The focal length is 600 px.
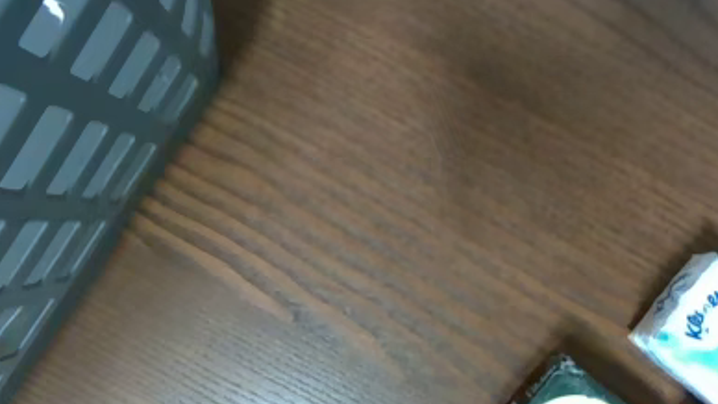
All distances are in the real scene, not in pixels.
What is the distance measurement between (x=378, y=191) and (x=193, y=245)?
9.1 cm

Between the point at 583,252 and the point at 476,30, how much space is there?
11.9 centimetres

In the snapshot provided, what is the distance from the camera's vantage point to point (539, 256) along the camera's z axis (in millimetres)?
278

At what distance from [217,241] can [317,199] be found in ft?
0.17

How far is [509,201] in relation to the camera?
283mm

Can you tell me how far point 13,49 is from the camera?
0.509 ft

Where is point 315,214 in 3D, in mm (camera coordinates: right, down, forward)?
(-20, 6, 292)

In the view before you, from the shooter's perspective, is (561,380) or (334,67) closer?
(561,380)

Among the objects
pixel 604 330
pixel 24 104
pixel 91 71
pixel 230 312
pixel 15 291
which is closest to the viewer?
pixel 24 104

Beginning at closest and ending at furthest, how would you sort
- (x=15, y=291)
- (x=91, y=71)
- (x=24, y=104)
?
1. (x=24, y=104)
2. (x=91, y=71)
3. (x=15, y=291)

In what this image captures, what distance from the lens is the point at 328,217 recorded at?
29.1 centimetres

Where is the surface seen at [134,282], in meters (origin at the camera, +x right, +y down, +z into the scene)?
(-0.105, 0.039, 0.297)

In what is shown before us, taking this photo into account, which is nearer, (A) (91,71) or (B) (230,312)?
(A) (91,71)

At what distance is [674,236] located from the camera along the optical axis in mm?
272

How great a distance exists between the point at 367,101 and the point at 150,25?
0.373 feet

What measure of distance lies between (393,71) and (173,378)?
18.0cm

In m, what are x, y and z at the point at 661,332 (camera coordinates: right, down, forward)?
(0.131, 0.056, 0.243)

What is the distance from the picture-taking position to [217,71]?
0.29 meters

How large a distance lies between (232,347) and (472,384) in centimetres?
11.5

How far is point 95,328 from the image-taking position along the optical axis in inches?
11.69

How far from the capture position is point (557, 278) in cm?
27.6

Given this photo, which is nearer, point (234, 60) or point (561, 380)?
point (561, 380)

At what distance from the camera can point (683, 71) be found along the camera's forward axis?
28.1 cm
